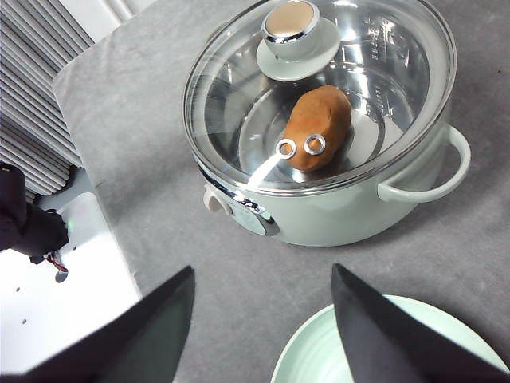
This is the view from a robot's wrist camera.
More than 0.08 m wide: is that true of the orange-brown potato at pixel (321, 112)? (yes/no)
No.
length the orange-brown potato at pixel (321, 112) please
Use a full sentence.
Tip to tip, the orange-brown potato at pixel (321, 112) measures about 0.089 m.
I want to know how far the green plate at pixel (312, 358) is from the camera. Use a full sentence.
The range from the camera to the green plate at pixel (312, 358) is 0.333 m.
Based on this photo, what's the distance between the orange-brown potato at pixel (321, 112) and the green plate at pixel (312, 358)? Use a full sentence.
The direct distance between the orange-brown potato at pixel (321, 112) and the green plate at pixel (312, 358) works out to 0.229 m.
